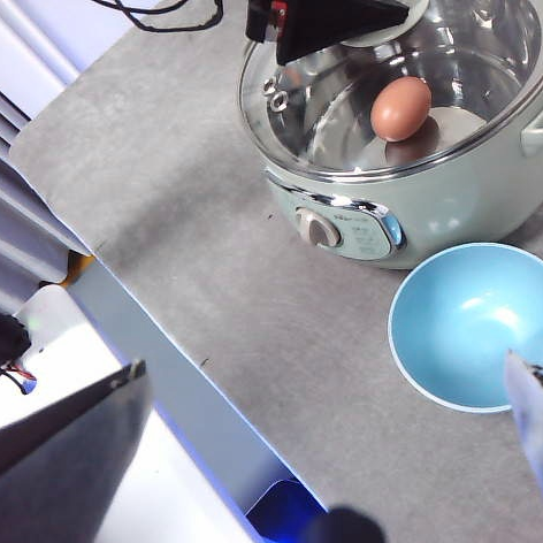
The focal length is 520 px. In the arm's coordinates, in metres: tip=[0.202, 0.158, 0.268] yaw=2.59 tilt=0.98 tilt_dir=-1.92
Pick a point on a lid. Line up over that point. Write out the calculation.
Lid: at (483, 54)
Going straight down, the gripper lands at: (443, 523)
Gap right in the image ≈ 0.080 m
Gap up in the image ≈ 0.339 m
Image right, in the arm's axes = (cos(yaw), sin(yaw)) = (cos(2.59), sin(2.59)) = (-0.852, 0.524)
Image up, in the arm's axes = (-sin(yaw), cos(yaw)) = (-0.524, -0.852)
Move = gap right * image right + gap up * image up = 0.080 * (-0.852, 0.524) + 0.339 * (-0.524, -0.852) = (-0.246, -0.247) m
Target = tip + move = (0.202, 0.158) + (-0.246, -0.247) = (-0.044, -0.089) m
Length of the move = sqrt((-0.246)^2 + (-0.247)^2) = 0.349 m
Already lined up (within 0.02 m)? 0.349 >= 0.02, so no
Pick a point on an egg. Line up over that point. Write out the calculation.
Egg: at (399, 112)
Going straight down, the gripper lands at: (443, 523)
Gap right in the image ≈ 0.008 m, ignoring height (the point only appears left of the landing spot because of the viewpoint)
Gap up in the image ≈ 0.281 m
Image right, in the arm's axes = (cos(yaw), sin(yaw)) = (cos(2.59), sin(2.59)) = (-0.852, 0.524)
Image up, in the arm's axes = (-sin(yaw), cos(yaw)) = (-0.524, -0.852)
Move = gap right * image right + gap up * image up = 0.008 * (-0.852, 0.524) + 0.281 * (-0.524, -0.852) = (-0.154, -0.235) m
Target = tip + move = (0.202, 0.158) + (-0.154, -0.235) = (0.048, -0.077) m
Length of the move = sqrt((-0.154)^2 + (-0.235)^2) = 0.281 m
Already lined up (within 0.02 m)? 0.281 >= 0.02, so no
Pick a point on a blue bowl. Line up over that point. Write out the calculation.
Blue bowl: at (479, 301)
Going straight down, the gripper lands at: (443, 523)
Gap right in the image ≈ 0.046 m
Gap up in the image ≈ 0.147 m
Image right, in the arm's axes = (cos(yaw), sin(yaw)) = (cos(2.59), sin(2.59)) = (-0.852, 0.524)
Image up, in the arm's axes = (-sin(yaw), cos(yaw)) = (-0.524, -0.852)
Move = gap right * image right + gap up * image up = 0.046 * (-0.852, 0.524) + 0.147 * (-0.524, -0.852) = (-0.116, -0.101) m
Target = tip + move = (0.202, 0.158) + (-0.116, -0.101) = (0.086, 0.057) m
Length of the move = sqrt((-0.116)^2 + (-0.101)^2) = 0.154 m
Already lined up (within 0.02 m)? 0.154 >= 0.02, so no
